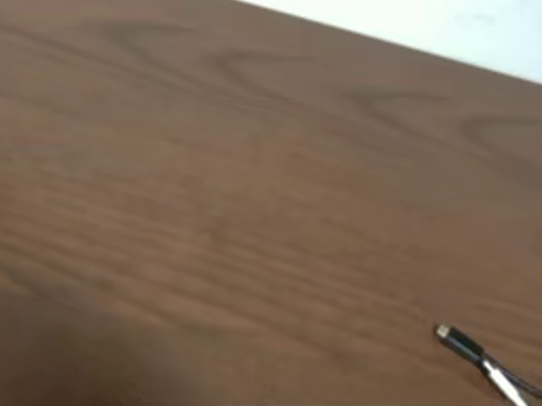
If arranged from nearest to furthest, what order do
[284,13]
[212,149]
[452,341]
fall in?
[452,341], [212,149], [284,13]

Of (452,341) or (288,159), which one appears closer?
(452,341)

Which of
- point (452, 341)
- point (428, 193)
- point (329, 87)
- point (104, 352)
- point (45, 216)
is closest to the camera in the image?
point (104, 352)

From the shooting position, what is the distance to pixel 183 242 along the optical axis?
392 mm

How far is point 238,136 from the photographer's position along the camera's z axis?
47.2cm

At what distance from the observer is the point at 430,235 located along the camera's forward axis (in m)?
0.469

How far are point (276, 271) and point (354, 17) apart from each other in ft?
0.955

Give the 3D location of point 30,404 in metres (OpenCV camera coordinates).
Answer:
(-0.108, 0.091, 0.294)

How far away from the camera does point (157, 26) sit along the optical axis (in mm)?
530

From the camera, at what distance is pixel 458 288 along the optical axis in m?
0.445

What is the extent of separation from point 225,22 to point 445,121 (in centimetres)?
19.1

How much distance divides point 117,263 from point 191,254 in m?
0.044

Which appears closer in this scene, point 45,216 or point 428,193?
point 45,216

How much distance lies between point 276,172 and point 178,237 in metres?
0.095

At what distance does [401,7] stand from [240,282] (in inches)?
12.67

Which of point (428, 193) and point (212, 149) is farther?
point (428, 193)

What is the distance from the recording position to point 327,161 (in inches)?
19.14

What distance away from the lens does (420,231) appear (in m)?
0.468

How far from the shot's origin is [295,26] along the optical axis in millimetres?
595

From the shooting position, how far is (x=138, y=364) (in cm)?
32.8

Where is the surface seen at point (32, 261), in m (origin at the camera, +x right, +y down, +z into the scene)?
(-0.125, 0.031, 0.346)

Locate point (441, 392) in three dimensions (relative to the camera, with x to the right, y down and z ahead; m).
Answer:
(0.088, 0.101, 0.384)

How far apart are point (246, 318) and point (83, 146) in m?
0.147
